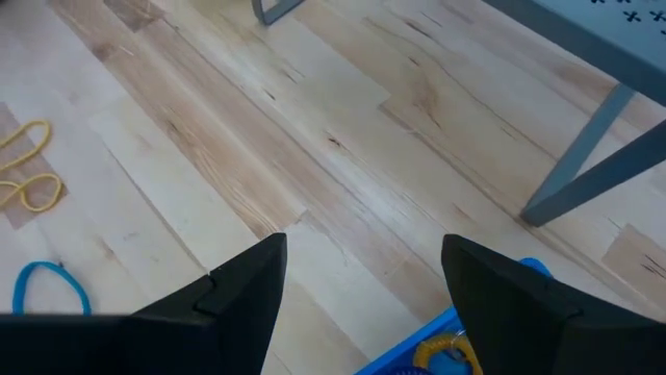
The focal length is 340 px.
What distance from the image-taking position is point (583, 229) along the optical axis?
0.265 m

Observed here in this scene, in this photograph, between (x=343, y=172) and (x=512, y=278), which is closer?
(x=512, y=278)

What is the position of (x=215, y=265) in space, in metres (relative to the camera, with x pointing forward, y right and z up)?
(0.255, -0.089, -0.058)

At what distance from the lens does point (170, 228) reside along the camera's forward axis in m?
0.265

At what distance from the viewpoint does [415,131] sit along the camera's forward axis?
299 millimetres

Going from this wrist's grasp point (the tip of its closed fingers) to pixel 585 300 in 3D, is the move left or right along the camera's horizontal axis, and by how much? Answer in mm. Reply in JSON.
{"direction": "right", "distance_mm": 37}

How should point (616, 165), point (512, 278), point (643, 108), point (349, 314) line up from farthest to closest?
1. point (643, 108)
2. point (349, 314)
3. point (616, 165)
4. point (512, 278)

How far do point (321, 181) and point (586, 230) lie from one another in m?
0.215

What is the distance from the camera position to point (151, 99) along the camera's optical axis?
311mm

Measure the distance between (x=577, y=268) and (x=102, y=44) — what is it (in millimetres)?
472

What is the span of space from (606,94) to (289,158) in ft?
0.994

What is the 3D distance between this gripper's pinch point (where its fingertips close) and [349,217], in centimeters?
16.0

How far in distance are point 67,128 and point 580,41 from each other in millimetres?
377

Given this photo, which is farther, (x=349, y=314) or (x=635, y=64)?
(x=349, y=314)

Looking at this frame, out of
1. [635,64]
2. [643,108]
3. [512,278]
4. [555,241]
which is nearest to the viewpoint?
[512,278]

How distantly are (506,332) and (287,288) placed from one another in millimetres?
194

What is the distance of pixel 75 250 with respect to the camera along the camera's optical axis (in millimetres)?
257

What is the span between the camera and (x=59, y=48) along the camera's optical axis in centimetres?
33.3

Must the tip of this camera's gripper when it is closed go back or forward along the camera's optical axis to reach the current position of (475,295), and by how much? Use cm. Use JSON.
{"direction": "back", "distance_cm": 2.4}

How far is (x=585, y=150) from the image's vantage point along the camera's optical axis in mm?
291

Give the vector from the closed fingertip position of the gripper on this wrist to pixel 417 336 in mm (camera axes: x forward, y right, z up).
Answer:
(75, 35, -63)

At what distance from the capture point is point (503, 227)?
0.267m

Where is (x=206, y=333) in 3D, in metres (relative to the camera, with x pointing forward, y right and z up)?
(0.055, -0.021, -0.024)

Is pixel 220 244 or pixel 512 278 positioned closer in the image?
pixel 512 278

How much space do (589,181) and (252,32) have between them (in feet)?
1.031

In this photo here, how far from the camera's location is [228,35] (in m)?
0.340

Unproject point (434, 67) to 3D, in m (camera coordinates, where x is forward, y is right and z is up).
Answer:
(0.327, 0.098, 0.118)
